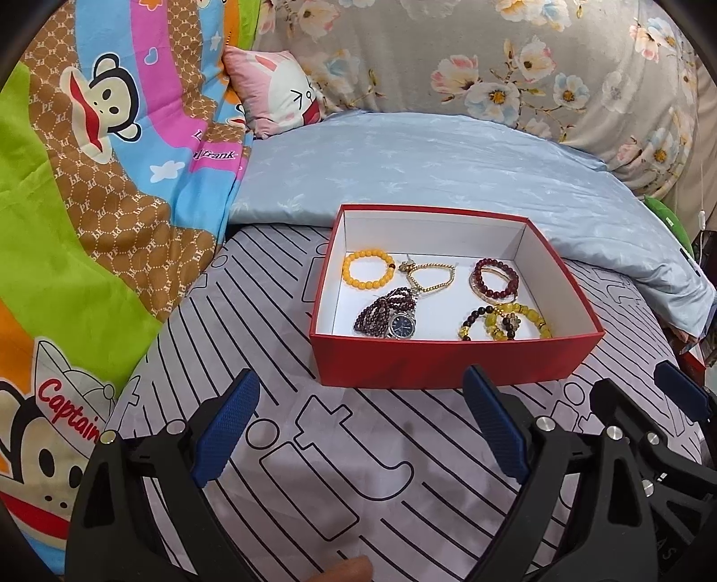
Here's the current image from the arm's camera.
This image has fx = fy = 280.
Question: Guess how far point (251, 389) is from the lens. No need to be exact.
Answer: 10 cm

Question: Guess how far point (163, 409) is from the lens. No need to be exact.
Answer: 18 cm

Question: Guess how far point (456, 210) is from the lens. No need to be exact.
Answer: 29 cm

Question: Guess how far point (166, 301) is from the lens. No need to be exact.
Answer: 31 cm

Question: Guess how far point (294, 227) is from the lens. No need to be exact.
Answer: 38 cm

Question: Guess how far point (317, 526) is from the lens. No need to be exact.
Answer: 13 cm

Question: Along the viewing direction, how far away is point (509, 229)? No need to be exact.
Answer: 30 cm

